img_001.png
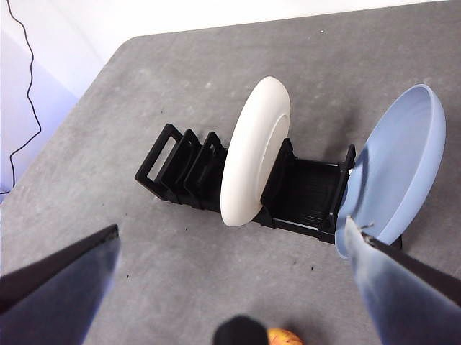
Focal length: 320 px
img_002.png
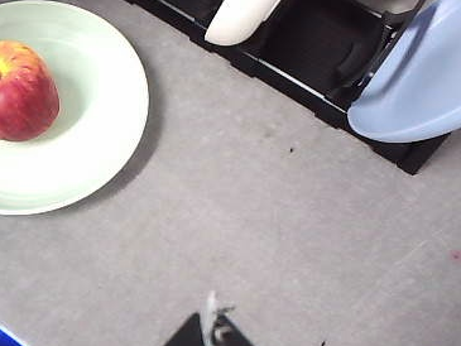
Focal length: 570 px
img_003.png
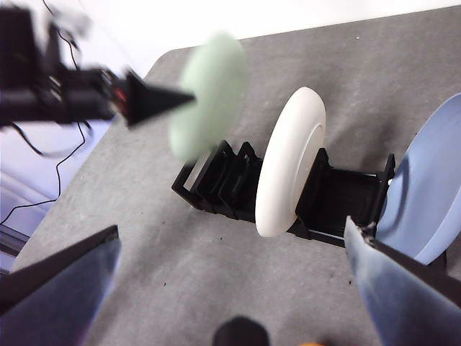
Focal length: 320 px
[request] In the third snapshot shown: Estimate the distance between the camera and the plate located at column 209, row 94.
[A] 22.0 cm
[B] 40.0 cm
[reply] [B] 40.0 cm
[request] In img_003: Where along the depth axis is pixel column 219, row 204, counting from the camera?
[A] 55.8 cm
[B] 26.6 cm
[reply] [A] 55.8 cm
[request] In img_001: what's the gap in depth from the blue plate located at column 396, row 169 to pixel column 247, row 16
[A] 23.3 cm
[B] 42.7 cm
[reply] [B] 42.7 cm
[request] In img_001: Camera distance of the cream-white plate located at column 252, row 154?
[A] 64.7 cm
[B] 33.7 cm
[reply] [B] 33.7 cm
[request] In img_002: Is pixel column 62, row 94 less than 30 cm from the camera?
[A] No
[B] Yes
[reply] [A] No
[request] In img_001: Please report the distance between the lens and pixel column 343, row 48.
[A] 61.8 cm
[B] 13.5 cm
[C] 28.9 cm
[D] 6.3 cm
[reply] [A] 61.8 cm
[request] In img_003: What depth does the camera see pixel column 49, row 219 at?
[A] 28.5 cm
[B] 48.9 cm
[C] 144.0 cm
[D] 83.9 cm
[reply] [D] 83.9 cm
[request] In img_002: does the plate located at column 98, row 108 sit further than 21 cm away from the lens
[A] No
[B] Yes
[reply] [B] Yes
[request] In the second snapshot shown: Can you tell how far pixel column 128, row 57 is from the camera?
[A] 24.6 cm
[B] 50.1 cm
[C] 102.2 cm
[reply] [B] 50.1 cm
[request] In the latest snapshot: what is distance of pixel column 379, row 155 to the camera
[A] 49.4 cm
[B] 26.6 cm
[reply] [A] 49.4 cm
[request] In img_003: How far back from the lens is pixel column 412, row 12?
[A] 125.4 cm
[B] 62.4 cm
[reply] [B] 62.4 cm
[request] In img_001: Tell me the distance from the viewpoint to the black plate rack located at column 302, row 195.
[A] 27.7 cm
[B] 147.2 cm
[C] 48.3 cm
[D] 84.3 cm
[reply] [C] 48.3 cm
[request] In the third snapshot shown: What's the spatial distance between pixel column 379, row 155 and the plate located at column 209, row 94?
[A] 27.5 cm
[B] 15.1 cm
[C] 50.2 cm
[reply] [A] 27.5 cm
